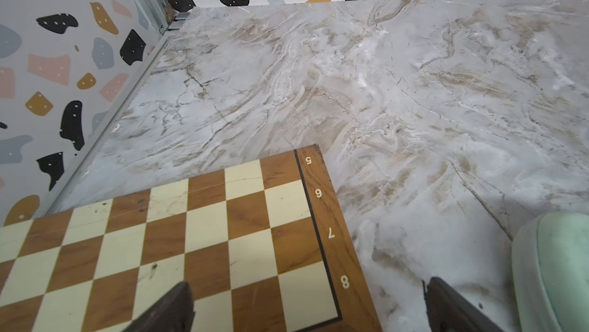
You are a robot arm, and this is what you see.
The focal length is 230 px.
State the lateral offset of the checkered wooden chessboard box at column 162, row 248 with respect to the gripper tips. Give it in centimetres. Count right as positive. Answer: -8.9
Quick one: depth of the checkered wooden chessboard box? Give it in centimetres. Answer: 13.9
How much further along its pointing direction must the tool tip go to reach the level of the mint sleeve? Give it in centimetres. Answer: 0.9
Sideways, where's the mint sleeve compared to the fingertips? Give it in centimetres. Positive means right. Answer: +12.8
